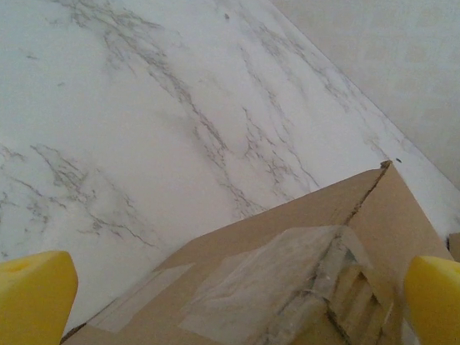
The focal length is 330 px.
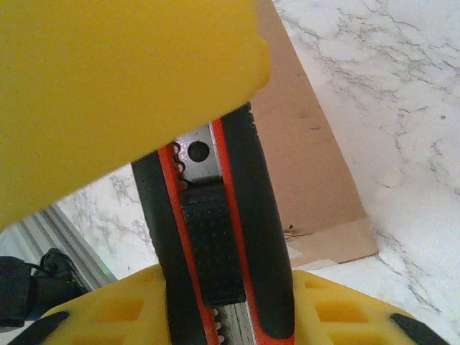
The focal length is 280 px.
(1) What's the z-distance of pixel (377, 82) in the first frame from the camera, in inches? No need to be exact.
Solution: Depth: 18 inches.
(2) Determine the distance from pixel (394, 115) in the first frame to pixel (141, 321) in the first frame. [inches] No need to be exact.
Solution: I'd say 18 inches.
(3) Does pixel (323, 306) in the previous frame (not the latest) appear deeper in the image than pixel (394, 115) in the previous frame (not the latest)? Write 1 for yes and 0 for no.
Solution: 0
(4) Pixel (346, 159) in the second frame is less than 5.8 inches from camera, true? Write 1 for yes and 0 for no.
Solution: 0
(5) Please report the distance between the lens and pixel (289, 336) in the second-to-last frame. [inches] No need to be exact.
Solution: Roughly 3 inches.
